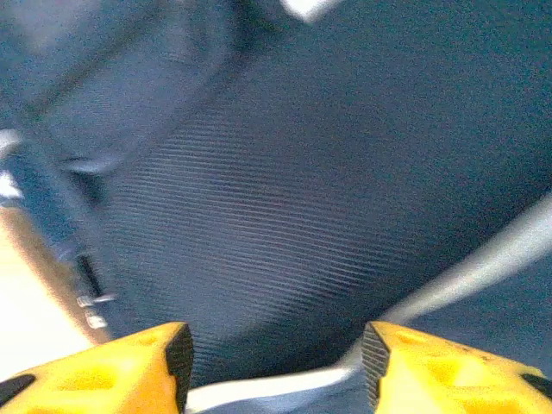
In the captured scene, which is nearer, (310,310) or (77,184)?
(310,310)

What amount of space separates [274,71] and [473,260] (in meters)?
0.099

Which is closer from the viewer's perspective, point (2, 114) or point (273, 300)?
point (273, 300)

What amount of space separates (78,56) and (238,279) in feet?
0.417

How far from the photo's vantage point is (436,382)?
0.062 meters

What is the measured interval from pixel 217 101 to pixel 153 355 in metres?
0.098

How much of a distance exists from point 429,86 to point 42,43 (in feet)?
0.578

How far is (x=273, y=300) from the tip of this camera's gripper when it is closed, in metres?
0.044

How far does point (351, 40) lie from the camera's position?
119 millimetres

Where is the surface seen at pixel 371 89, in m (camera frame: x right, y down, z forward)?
(0.033, -0.043, 0.119)

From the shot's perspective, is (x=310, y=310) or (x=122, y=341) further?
(x=310, y=310)

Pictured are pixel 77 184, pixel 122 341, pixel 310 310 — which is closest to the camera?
pixel 122 341

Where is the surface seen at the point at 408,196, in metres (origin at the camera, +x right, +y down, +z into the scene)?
(0.047, -0.005, 0.120)

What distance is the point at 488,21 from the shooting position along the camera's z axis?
0.349 feet

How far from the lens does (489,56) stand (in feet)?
0.352

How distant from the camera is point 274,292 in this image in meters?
0.137

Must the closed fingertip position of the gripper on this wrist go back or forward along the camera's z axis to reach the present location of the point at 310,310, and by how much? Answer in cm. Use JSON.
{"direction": "forward", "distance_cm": 4.1}

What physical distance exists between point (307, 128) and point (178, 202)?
0.063 metres

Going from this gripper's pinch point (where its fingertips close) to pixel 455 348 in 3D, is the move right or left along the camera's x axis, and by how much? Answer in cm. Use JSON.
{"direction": "right", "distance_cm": 3.8}

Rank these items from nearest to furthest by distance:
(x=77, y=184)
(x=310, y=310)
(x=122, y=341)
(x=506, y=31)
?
(x=122, y=341) → (x=506, y=31) → (x=310, y=310) → (x=77, y=184)

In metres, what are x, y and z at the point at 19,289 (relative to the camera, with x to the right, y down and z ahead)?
(-0.184, 0.056, 0.240)

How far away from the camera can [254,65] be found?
12.9 cm

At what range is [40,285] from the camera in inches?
9.37

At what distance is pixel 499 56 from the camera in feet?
0.350

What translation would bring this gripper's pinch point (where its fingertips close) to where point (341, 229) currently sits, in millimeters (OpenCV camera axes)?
(24, -28, 34)

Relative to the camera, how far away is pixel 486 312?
4.91 inches

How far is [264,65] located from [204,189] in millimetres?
54
